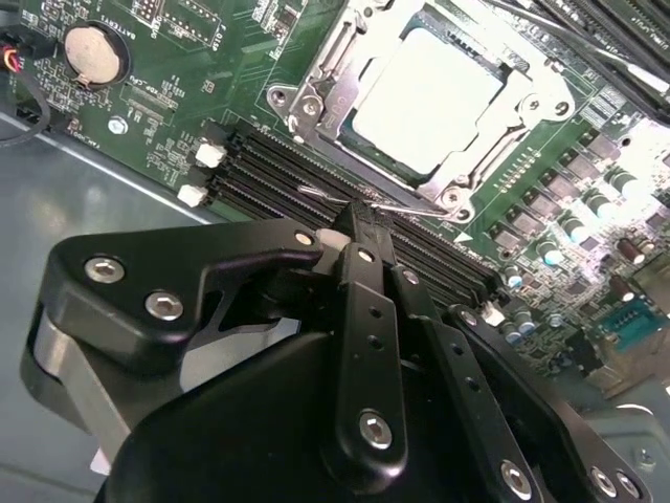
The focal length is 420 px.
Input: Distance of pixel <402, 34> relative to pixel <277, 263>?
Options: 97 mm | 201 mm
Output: 97 mm
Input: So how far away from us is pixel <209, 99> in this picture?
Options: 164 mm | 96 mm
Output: 164 mm
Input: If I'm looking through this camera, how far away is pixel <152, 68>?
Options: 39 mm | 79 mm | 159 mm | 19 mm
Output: 159 mm
